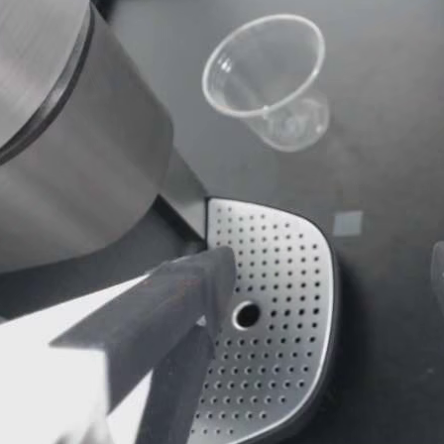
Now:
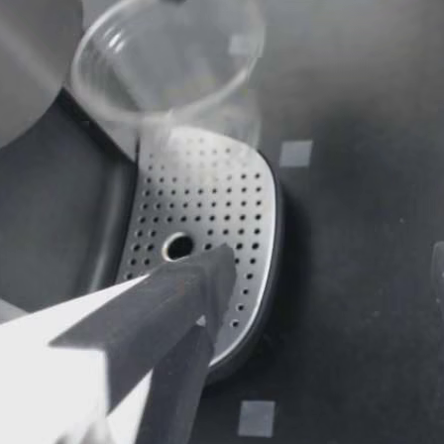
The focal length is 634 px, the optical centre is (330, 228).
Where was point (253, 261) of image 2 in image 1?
[314, 324]
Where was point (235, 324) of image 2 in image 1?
[301, 384]
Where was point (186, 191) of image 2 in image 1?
[251, 263]
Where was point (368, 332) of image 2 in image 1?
[423, 387]
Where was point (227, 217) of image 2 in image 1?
[289, 285]
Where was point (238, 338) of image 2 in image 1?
[305, 397]
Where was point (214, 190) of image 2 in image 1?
[276, 261]
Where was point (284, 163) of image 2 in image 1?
[338, 232]
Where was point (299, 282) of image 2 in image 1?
[357, 343]
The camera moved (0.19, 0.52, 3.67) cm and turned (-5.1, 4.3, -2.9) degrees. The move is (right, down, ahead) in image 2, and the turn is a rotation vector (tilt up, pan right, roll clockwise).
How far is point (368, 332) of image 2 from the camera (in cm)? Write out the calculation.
In image 1: (423, 387)
Lens distortion: small
Corrected for the turn = (423, 387) rotated by (5.1, -4.3, 2.9) degrees = (367, 330)
Shift in y = 330 − 332 = -2 px, too small to triangulate
Depth by eye ≈ 34.2 cm
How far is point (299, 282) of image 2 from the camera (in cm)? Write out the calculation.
In image 1: (357, 343)
Lens distortion: small
Corrected for the turn = (357, 343) rotated by (5.1, -4.3, 2.9) degrees = (305, 285)
Shift in x = 305 − 299 = 6 px, too small to triangulate
Depth by eye ≈ 36.3 cm
